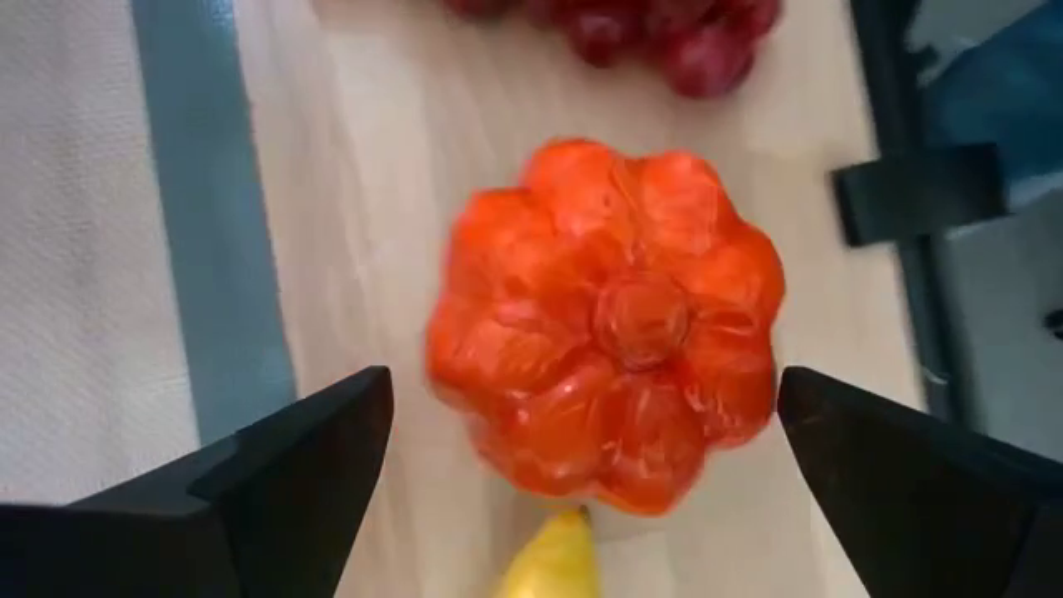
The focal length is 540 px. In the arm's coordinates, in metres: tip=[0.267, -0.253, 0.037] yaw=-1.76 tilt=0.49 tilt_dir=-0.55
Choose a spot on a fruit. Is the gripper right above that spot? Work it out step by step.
Fruit: pixel (706, 58)
Spot straight below the gripper: (585, 397)
Offset right in the picture ≈ 0.041 m
Offset up in the picture ≈ 0.089 m
Picture right, in the arm's axes = (cos(yaw), sin(yaw)) = (cos(-1.76), sin(-1.76)) = (-0.188, -0.982)
Picture up, in the arm's axes = (-sin(yaw), cos(yaw)) = (0.982, -0.188)
Move = offset right * picture right + offset up * picture up = 0.041 * (-0.188, -0.982) + 0.089 * (0.982, -0.188) = (0.080, -0.057) m
Target = tip + move = (0.267, -0.253) + (0.080, -0.057) = (0.347, -0.310) m
Length of the move = sqrt(0.080^2 + (-0.057)^2) = 0.098 m
Lined up (within 0.02 m)? 0.098 >= 0.02, so no
